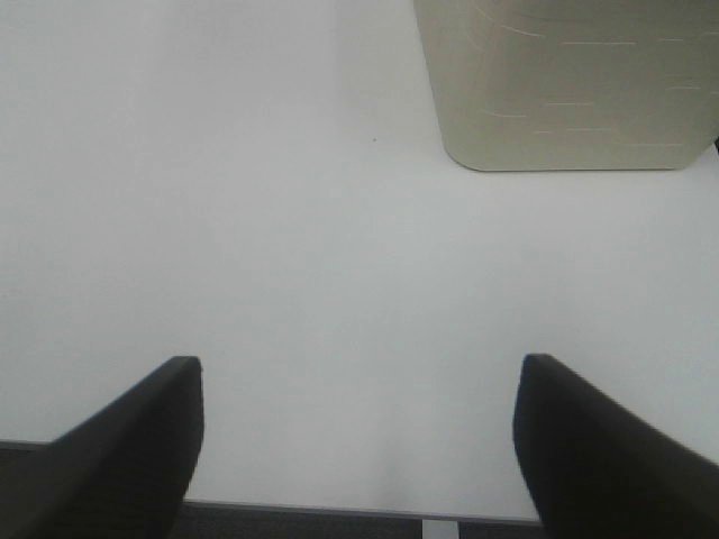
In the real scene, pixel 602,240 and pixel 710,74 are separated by 116 mm, point to point.
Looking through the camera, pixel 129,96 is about 434 mm away.
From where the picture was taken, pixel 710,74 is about 333 mm away.
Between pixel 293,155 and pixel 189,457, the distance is 319 mm.
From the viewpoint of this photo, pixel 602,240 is 380 mm away.
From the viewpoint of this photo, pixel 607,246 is 377 mm away.
